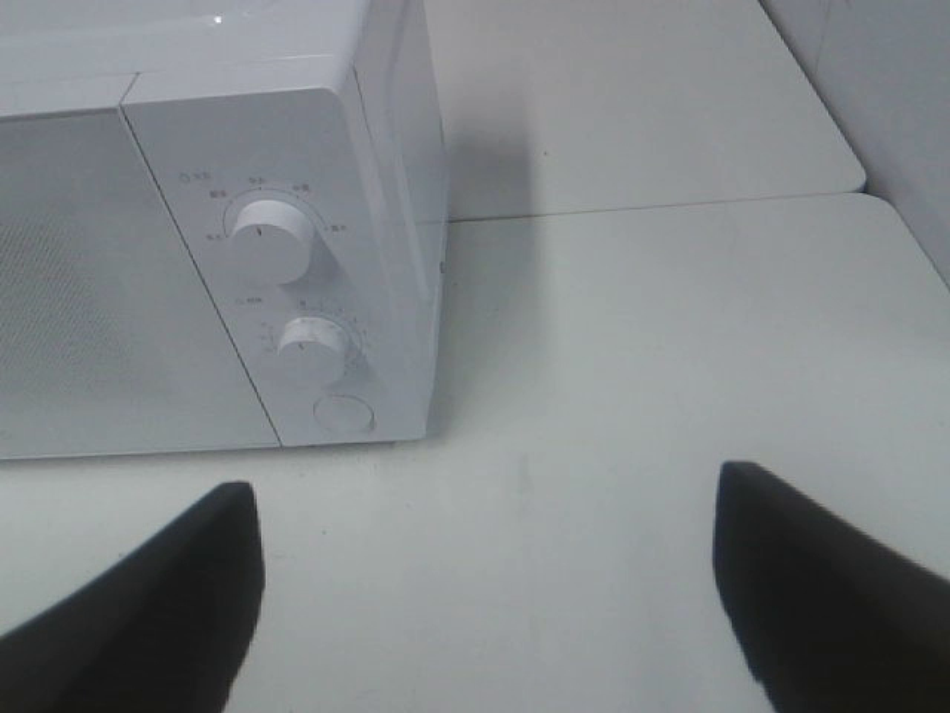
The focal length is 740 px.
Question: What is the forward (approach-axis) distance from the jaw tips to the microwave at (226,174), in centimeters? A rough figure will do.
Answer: 22

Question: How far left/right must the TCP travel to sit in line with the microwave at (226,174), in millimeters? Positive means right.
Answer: -102

